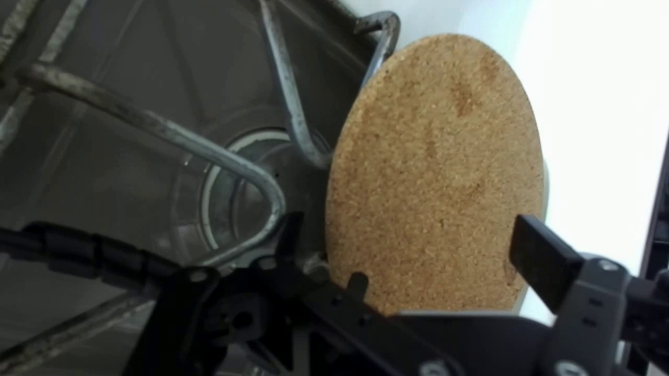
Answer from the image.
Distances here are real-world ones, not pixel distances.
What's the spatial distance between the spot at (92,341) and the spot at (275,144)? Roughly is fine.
11 cm
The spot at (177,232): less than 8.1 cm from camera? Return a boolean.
False
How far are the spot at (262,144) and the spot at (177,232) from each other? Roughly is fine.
6 cm
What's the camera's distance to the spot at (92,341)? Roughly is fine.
15 cm
